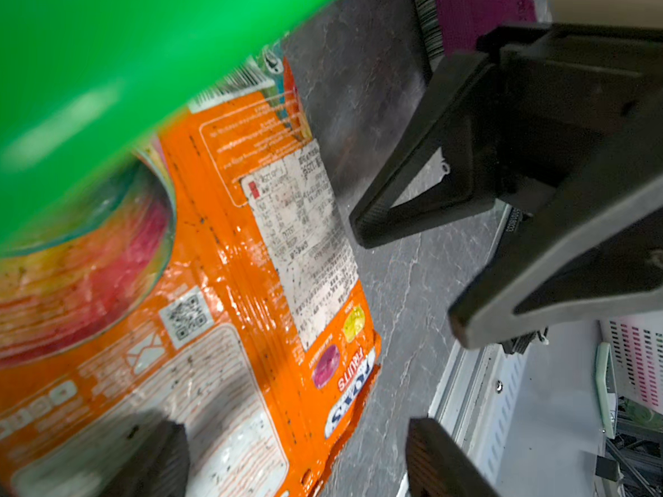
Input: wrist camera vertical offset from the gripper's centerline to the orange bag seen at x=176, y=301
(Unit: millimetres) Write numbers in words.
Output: twenty-five millimetres up
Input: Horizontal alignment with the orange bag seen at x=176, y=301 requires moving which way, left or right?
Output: left
